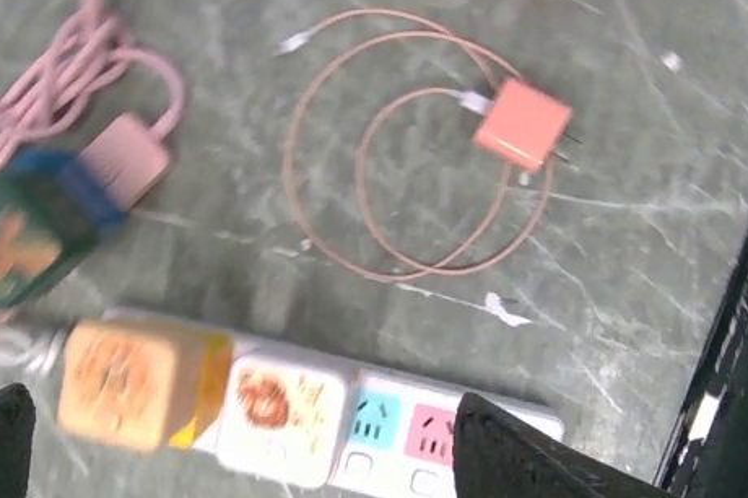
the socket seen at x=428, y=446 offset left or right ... Right by 0.102 metres.
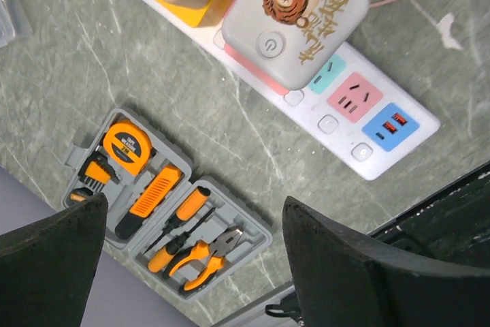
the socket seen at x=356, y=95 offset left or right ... Right by 0.137 metres.
